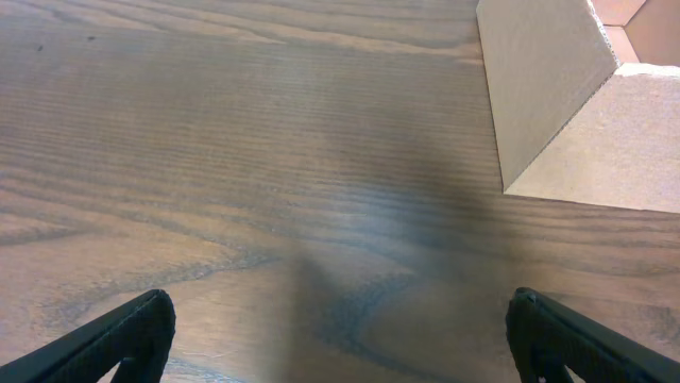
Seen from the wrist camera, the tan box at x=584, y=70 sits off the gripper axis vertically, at 5.7 cm up.
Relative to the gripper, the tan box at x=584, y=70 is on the right.
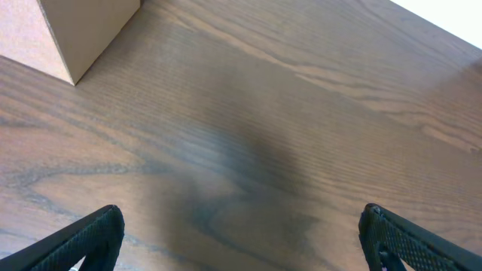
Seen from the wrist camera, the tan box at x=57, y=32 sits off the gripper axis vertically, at 6.5 cm up.
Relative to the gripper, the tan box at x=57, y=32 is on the left.
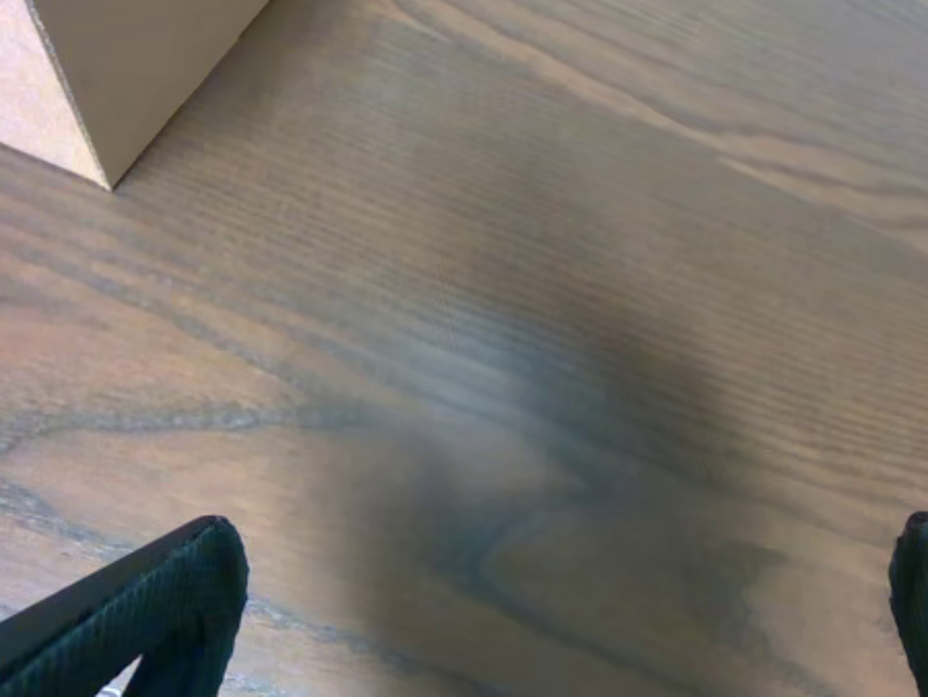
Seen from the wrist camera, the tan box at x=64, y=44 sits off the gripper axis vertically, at 6.5 cm up.
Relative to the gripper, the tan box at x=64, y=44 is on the left.
